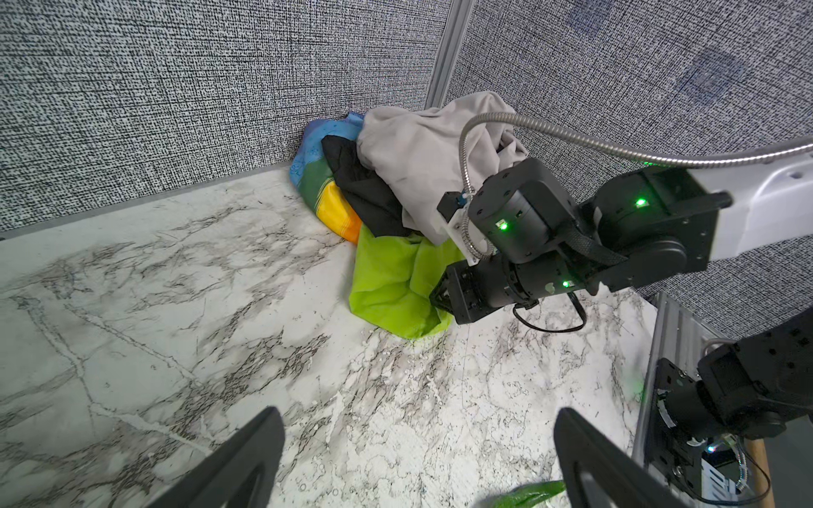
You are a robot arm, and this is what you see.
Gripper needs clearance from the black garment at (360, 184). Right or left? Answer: right
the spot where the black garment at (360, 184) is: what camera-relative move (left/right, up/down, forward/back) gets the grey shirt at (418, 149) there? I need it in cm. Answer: left 9.4 centimetres; down 4.5 centimetres; forward 2.3 centimetres
